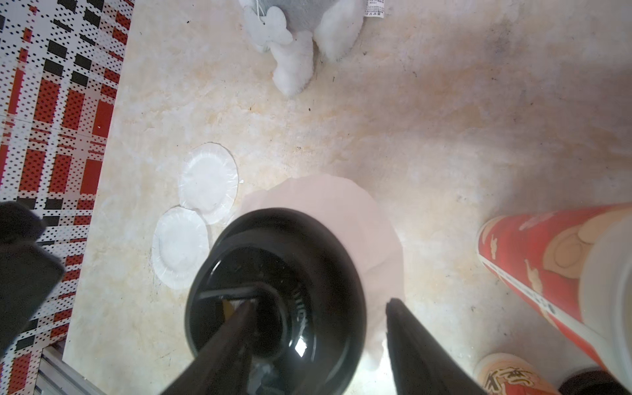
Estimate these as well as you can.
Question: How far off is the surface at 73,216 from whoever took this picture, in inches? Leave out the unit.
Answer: 17.4

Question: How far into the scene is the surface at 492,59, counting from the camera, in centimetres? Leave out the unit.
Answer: 24.0

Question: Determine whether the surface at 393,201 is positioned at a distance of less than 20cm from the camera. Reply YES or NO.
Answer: NO

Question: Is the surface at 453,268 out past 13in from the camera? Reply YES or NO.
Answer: NO

